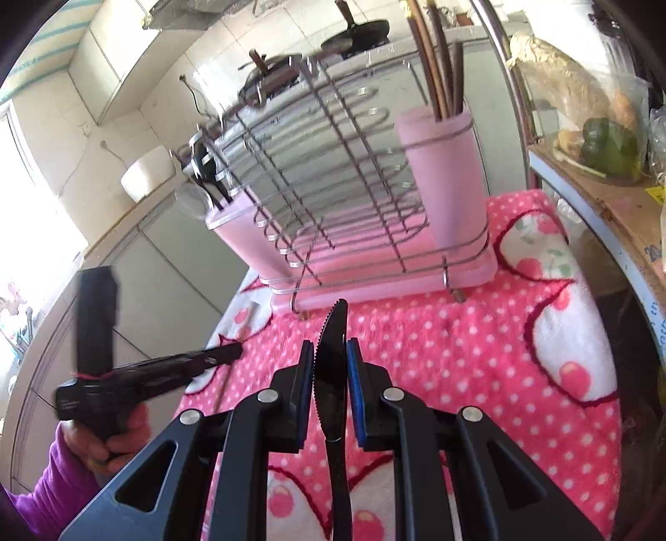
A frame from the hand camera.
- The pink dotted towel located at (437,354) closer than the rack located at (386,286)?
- Yes
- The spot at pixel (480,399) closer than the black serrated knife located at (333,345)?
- No
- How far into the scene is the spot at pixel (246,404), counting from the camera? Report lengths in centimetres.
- About 7.2 centimetres from the camera.
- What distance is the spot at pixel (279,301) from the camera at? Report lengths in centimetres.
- I'd estimate 31.5 centimetres.
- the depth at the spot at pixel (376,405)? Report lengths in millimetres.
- Close to 77 millimetres.
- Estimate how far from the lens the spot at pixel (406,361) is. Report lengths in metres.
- It's roughly 0.217 metres from the lens.
